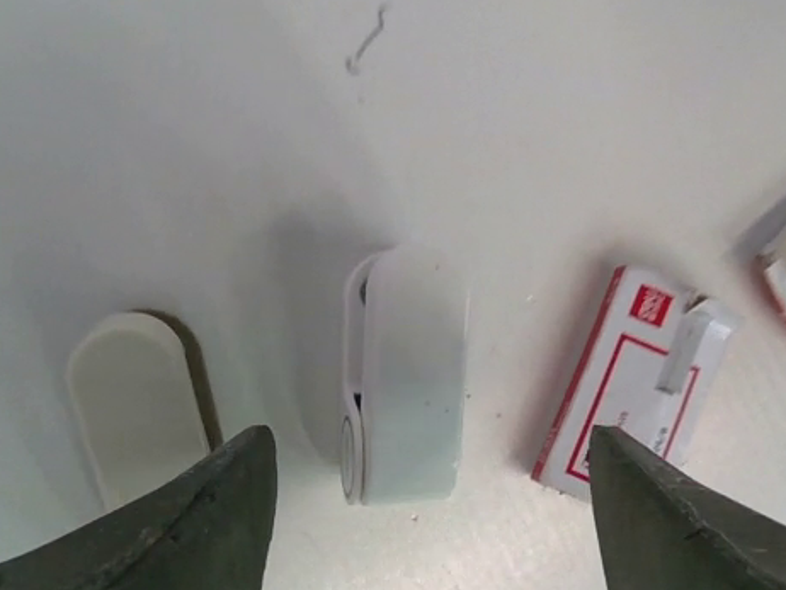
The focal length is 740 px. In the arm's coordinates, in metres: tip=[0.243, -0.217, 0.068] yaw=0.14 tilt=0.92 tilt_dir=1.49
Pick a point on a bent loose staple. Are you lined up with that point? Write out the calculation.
Bent loose staple: at (368, 38)
Going straight down, the gripper lands at: (404, 432)
Gap right in the image: about -0.003 m
Gap up in the image: about 0.105 m
Image right, in the arm's axes = (cos(yaw), sin(yaw)) = (cos(0.14), sin(0.14)) = (0.990, 0.140)
Image up, in the arm's axes = (-sin(yaw), cos(yaw)) = (-0.140, 0.990)
Move = gap right * image right + gap up * image up = -0.003 * (0.990, 0.140) + 0.105 * (-0.140, 0.990) = (-0.018, 0.104) m
New position = tip + move = (0.243, -0.217) + (-0.018, 0.104) = (0.225, -0.113) m
Distance to move = sqrt((-0.018)^2 + 0.104^2) = 0.106 m
Lined up (within 0.02 m)? 0.106 >= 0.02, so no
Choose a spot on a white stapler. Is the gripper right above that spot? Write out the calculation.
White stapler: at (405, 378)
Going straight down, the gripper lands at: (404, 432)
Gap right in the image: about 0.000 m
Gap up in the image: about 0.013 m
Image right, in the arm's axes = (cos(yaw), sin(yaw)) = (cos(0.14), sin(0.14)) = (0.990, 0.140)
Image up, in the arm's axes = (-sin(yaw), cos(yaw)) = (-0.140, 0.990)
Move = gap right * image right + gap up * image up = 0.000 * (0.990, 0.140) + 0.013 * (-0.140, 0.990) = (-0.002, 0.013) m
New position = tip + move = (0.243, -0.217) + (-0.002, 0.013) = (0.241, -0.204) m
Distance to move = sqrt((-0.002)^2 + 0.013^2) = 0.013 m
Lined up (within 0.02 m)? 0.013 < 0.02, so yes
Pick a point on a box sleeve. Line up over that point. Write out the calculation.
Box sleeve: at (618, 386)
Going straight down, the gripper lands at: (404, 432)
Gap right in the image: about 0.064 m
Gap up in the image: about 0.009 m
Image right, in the arm's axes = (cos(yaw), sin(yaw)) = (cos(0.14), sin(0.14)) = (0.990, 0.140)
Image up, in the arm's axes = (-sin(yaw), cos(yaw)) = (-0.140, 0.990)
Move = gap right * image right + gap up * image up = 0.064 * (0.990, 0.140) + 0.009 * (-0.140, 0.990) = (0.062, 0.018) m
New position = tip + move = (0.243, -0.217) + (0.062, 0.018) = (0.305, -0.199) m
Distance to move = sqrt(0.062^2 + 0.018^2) = 0.065 m
Lined up before the move (within 0.02 m)? 0.065 >= 0.02, so no
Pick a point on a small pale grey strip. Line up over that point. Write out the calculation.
Small pale grey strip: at (689, 351)
Going straight down, the gripper lands at: (404, 432)
Gap right in the image: about 0.086 m
Gap up in the image: about 0.019 m
Image right, in the arm's axes = (cos(yaw), sin(yaw)) = (cos(0.14), sin(0.14)) = (0.990, 0.140)
Image up, in the arm's axes = (-sin(yaw), cos(yaw)) = (-0.140, 0.990)
Move = gap right * image right + gap up * image up = 0.086 * (0.990, 0.140) + 0.019 * (-0.140, 0.990) = (0.082, 0.031) m
New position = tip + move = (0.243, -0.217) + (0.082, 0.031) = (0.325, -0.186) m
Distance to move = sqrt(0.082^2 + 0.031^2) = 0.088 m
Lined up before the move (within 0.02 m)? 0.088 >= 0.02, so no
